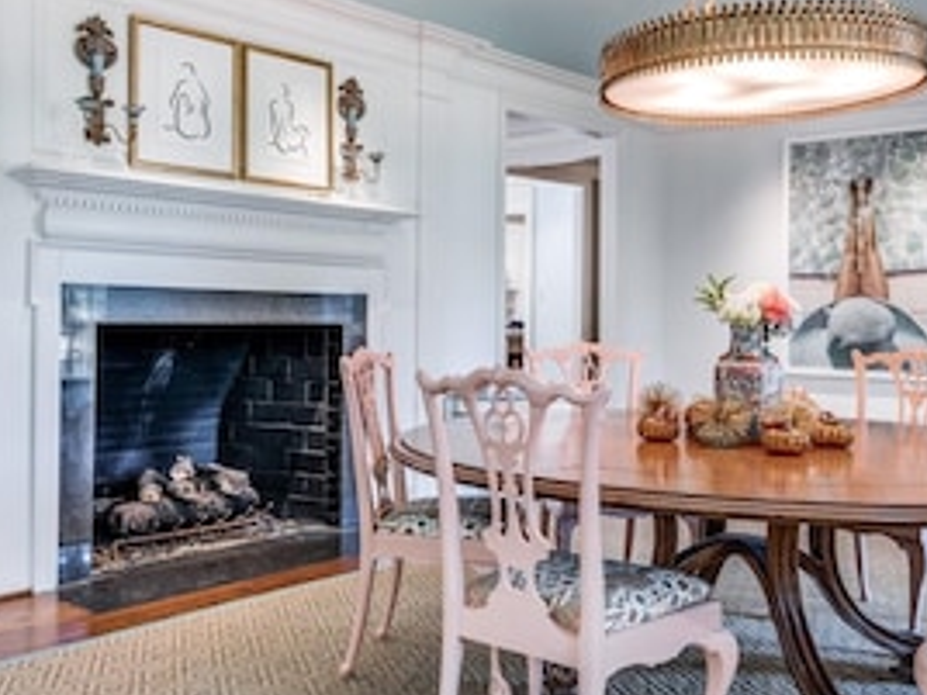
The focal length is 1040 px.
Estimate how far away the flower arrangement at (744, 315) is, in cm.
301.7
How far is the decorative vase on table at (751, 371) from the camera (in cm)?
304.3
